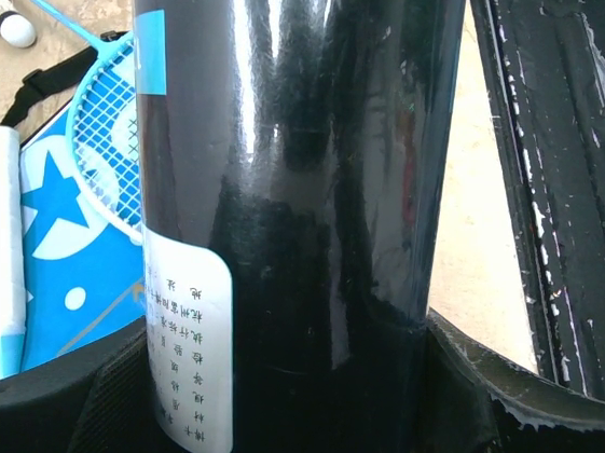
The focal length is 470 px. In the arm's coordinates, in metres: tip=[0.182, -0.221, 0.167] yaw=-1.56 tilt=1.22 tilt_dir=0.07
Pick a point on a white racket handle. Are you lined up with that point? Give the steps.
White racket handle: pixel (1, 314)
Going straight down, the gripper lands at: (302, 311)
Error right in the picture ≈ -0.229 m
Error up in the picture ≈ 0.030 m
Picture right, in the arm's axes = (cos(yaw), sin(yaw)) = (cos(-1.56), sin(-1.56)) = (0.011, -1.000)
Picture up, in the arm's axes = (-sin(yaw), cos(yaw)) = (1.000, 0.011)
Move = error right × picture right + error up × picture up = -0.229 × (0.011, -1.000) + 0.030 × (1.000, 0.011) = (0.027, 0.229) m
Goal = tip + move = (0.182, -0.221) + (0.027, 0.229) = (0.209, 0.008) m
Distance to move = √(0.027² + 0.229²) = 0.231 m
Lined up (within 0.02 m)? 0.231 ≥ 0.02, so no
